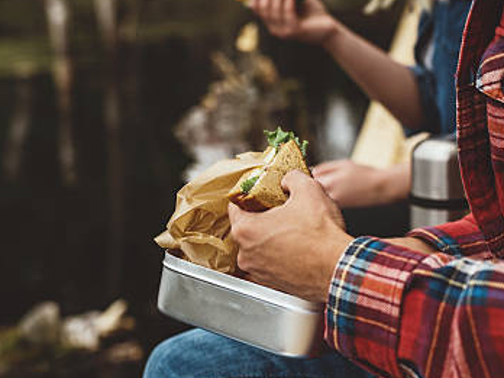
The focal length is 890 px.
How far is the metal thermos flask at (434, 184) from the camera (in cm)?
166.5
